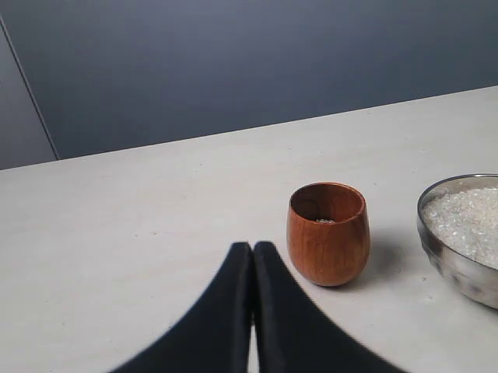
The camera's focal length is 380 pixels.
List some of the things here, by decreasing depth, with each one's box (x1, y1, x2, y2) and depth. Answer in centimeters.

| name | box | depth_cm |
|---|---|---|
| brown wooden cup | [287, 183, 370, 286] | 32.0 |
| metal bowl | [417, 174, 498, 309] | 28.5 |

